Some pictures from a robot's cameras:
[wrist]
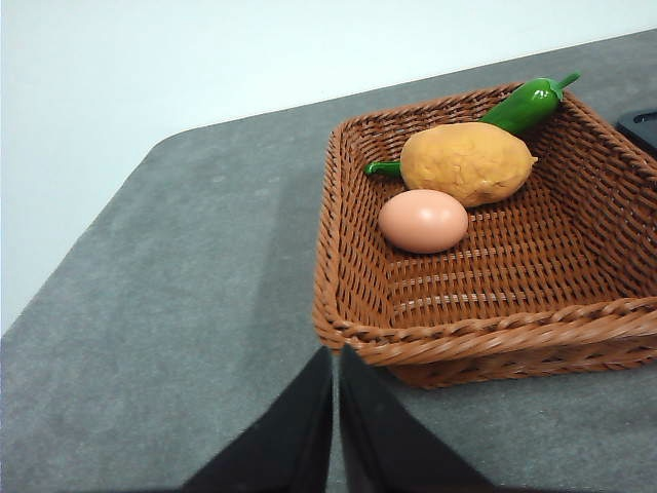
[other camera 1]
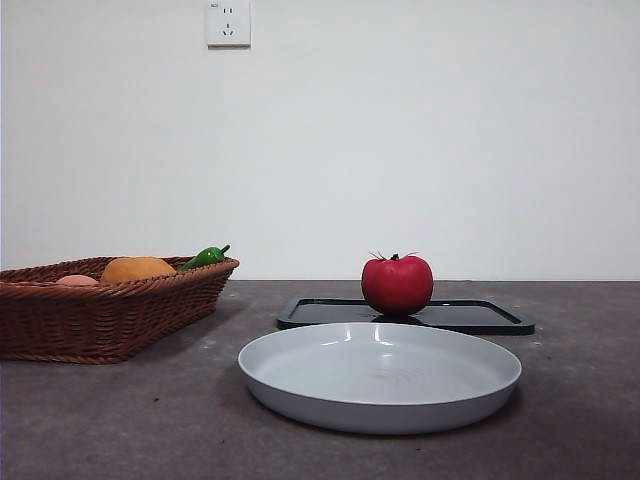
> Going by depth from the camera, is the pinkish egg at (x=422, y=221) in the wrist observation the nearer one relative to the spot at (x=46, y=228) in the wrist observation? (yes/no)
Yes
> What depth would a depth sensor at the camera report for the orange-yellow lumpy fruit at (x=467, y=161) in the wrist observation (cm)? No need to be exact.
It's 32 cm away.
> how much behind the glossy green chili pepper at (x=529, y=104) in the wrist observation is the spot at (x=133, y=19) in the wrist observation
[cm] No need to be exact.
It's 28 cm deeper.
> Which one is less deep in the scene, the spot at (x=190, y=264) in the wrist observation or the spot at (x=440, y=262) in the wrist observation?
Going with the spot at (x=440, y=262) in the wrist observation.
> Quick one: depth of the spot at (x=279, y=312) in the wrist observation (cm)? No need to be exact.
I'd estimate 32 cm.
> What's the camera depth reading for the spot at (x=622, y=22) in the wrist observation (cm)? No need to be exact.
Depth: 66 cm.
